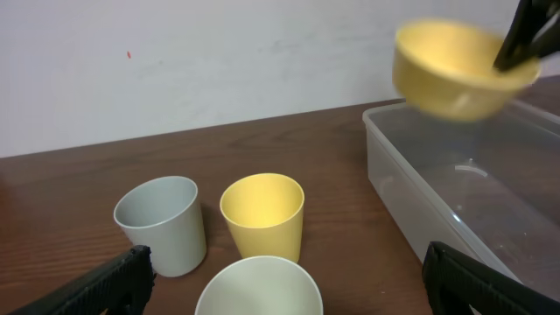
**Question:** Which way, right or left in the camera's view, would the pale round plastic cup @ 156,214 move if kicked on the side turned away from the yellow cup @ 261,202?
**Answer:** right

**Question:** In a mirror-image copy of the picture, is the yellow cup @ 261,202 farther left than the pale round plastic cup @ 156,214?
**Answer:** yes

